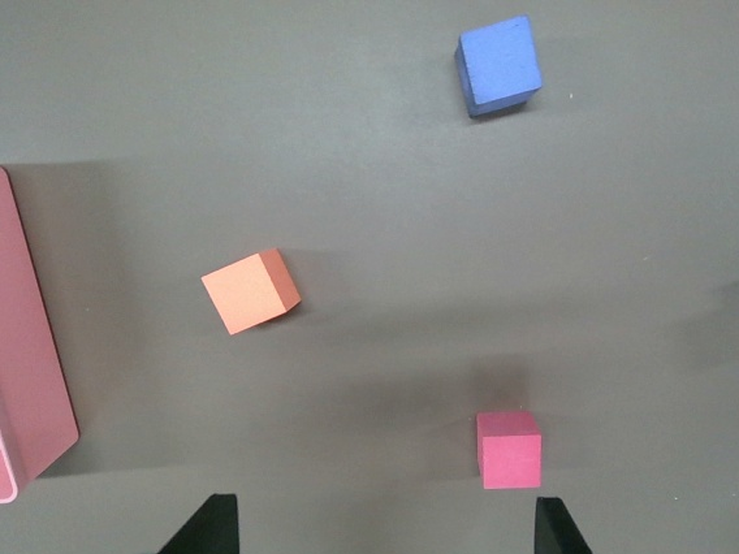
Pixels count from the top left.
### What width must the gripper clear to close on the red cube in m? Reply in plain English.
The red cube has a width of 0.06 m.

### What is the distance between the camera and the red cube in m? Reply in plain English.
The estimated depth of the red cube from the camera is 0.50 m.

